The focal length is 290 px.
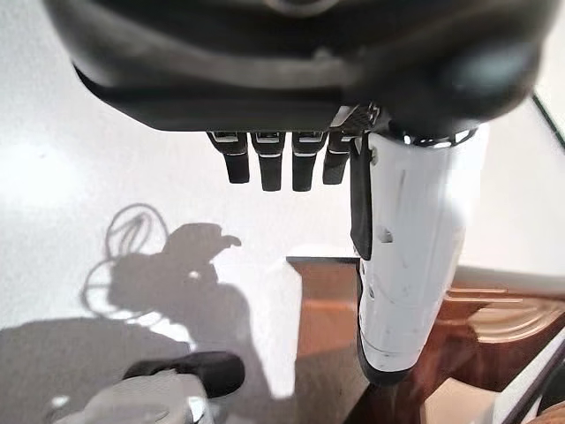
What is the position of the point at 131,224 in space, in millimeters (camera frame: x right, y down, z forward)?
(-270, 28, 490)

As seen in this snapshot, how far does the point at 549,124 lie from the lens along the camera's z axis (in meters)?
1.302

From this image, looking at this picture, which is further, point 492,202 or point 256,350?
point 492,202

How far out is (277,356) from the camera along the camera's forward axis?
1.692ft

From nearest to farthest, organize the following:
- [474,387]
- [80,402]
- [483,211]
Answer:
1. [80,402]
2. [474,387]
3. [483,211]

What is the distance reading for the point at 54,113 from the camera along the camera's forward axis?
0.501 meters

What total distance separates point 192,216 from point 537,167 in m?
1.326

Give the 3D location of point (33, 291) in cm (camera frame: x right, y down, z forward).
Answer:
(-37.1, 12.0, 41.5)

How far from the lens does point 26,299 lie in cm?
41.0

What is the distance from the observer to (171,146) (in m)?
0.560

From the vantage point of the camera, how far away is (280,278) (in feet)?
1.848

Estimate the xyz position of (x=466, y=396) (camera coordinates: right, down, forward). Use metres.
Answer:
(0.341, 0.362, 0.550)

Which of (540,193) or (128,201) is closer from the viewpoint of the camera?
(128,201)

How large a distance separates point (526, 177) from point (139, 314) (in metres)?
1.325

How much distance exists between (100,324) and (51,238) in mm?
153

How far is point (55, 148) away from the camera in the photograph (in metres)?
0.484

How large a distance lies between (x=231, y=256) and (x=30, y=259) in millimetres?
299

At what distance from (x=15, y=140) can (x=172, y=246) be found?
0.304 m

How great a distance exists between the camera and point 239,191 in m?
0.587

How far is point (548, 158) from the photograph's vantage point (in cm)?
119.7

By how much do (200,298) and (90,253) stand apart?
0.187 metres

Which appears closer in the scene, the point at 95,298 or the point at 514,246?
the point at 95,298

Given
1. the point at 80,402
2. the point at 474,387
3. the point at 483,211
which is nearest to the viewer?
the point at 80,402
